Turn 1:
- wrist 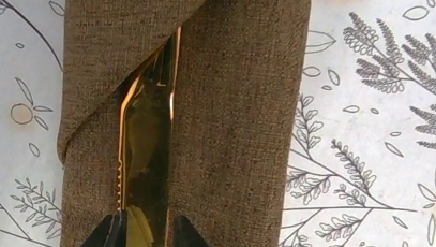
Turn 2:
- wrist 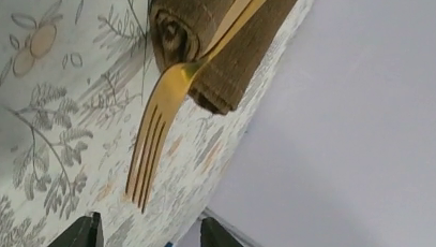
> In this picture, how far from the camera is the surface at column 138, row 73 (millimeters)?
191
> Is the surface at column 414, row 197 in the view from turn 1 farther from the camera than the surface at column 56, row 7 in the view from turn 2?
yes
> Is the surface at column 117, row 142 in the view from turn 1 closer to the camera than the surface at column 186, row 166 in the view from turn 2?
yes
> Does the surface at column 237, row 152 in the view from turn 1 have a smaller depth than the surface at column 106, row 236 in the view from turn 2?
yes
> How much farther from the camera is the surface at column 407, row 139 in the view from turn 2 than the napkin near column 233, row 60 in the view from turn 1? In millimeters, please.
499
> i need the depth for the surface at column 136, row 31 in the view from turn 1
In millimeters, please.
159
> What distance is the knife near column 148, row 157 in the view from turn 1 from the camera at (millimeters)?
166
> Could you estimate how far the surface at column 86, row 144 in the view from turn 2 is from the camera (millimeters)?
184
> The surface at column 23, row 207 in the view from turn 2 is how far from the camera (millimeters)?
160
